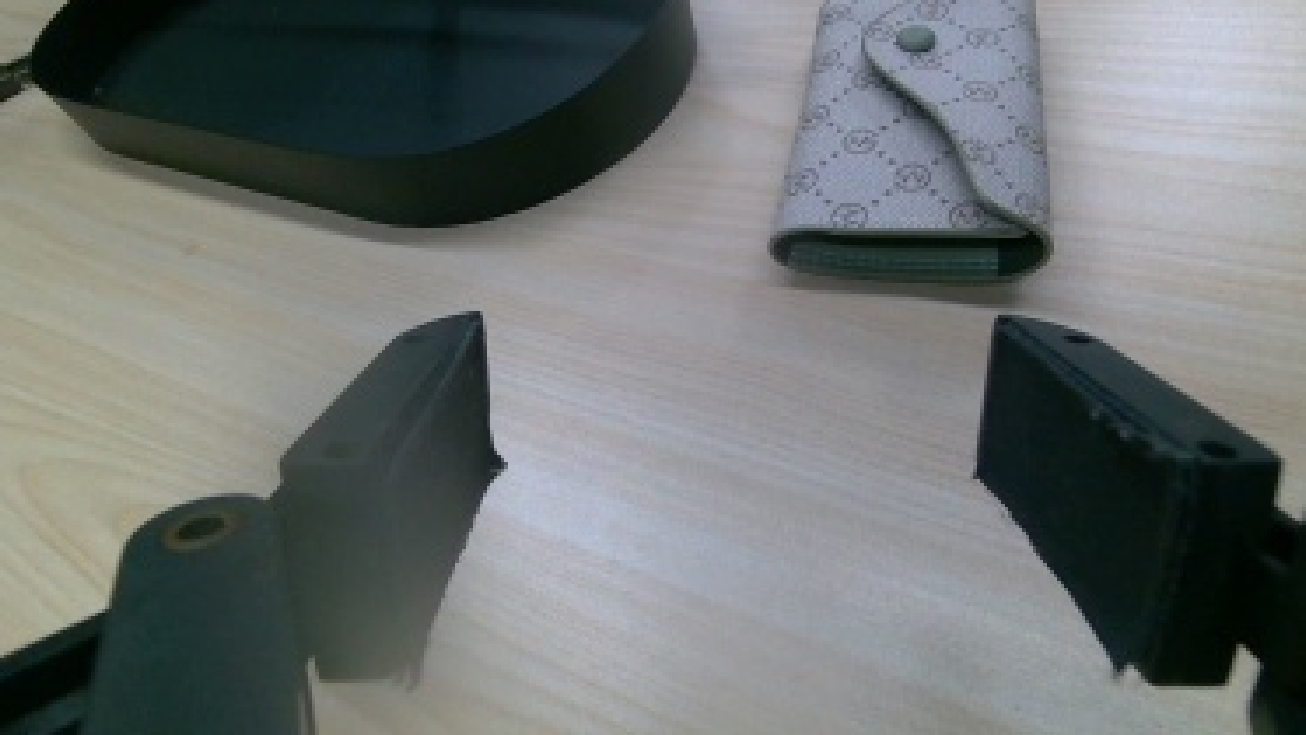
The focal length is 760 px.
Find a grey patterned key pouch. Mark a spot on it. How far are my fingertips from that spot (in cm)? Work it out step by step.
Where the fingertips would meet: pixel (727, 358), depth ≈ 11.2 cm
Grey patterned key pouch: pixel (919, 180), depth ≈ 18.4 cm
Forward = object depth - fingertip depth = 18.4 - 11.2 = 7.2 cm
Right of the fingertips ≈ 5.2 cm
Down from the fingertips ≈ -3.9 cm
Total distance = √(forward² + right² + down²) = √(7.2² + 5.2² + (-3.9)²) = 9.7 cm
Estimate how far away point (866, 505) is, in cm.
15.9
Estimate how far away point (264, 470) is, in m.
0.194
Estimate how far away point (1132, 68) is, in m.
0.223
